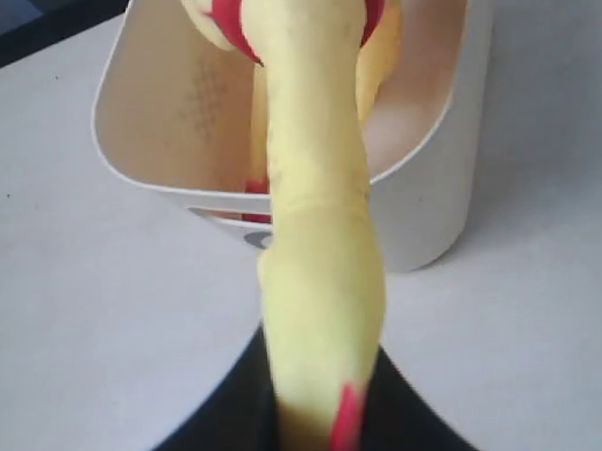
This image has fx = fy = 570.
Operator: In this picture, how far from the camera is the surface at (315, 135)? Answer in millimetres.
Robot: Depth: 105 millimetres.
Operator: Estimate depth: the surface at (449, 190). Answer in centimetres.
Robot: Looks like 26.9 centimetres.
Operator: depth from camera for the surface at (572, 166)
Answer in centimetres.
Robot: Depth: 33.5 centimetres.
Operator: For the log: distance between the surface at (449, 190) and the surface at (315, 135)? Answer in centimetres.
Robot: It's about 17.7 centimetres.
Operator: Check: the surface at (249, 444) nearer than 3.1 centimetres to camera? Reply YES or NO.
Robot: NO
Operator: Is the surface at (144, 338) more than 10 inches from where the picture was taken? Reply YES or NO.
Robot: YES
